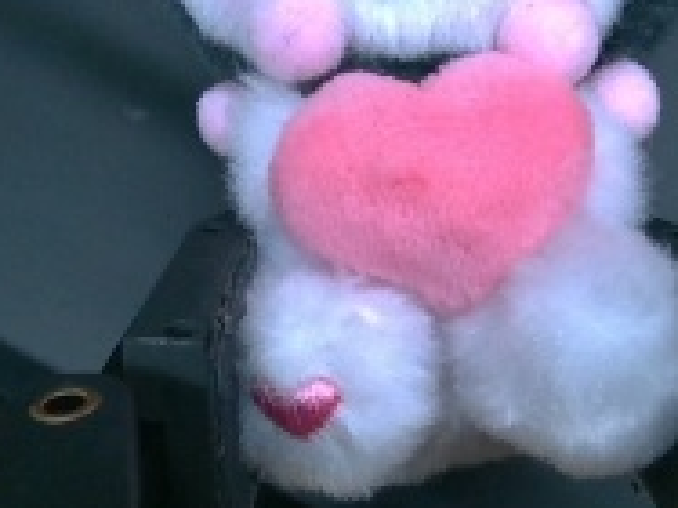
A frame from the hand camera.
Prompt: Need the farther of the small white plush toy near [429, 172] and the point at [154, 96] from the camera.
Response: the point at [154, 96]

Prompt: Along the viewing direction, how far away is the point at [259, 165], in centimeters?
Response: 7.3 cm

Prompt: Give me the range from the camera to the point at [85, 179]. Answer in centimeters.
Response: 15.0 cm

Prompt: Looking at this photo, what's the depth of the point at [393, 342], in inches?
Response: 2.5 in

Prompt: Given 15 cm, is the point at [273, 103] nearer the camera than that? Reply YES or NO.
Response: YES

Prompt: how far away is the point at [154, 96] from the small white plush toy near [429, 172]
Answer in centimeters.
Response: 10.3 cm

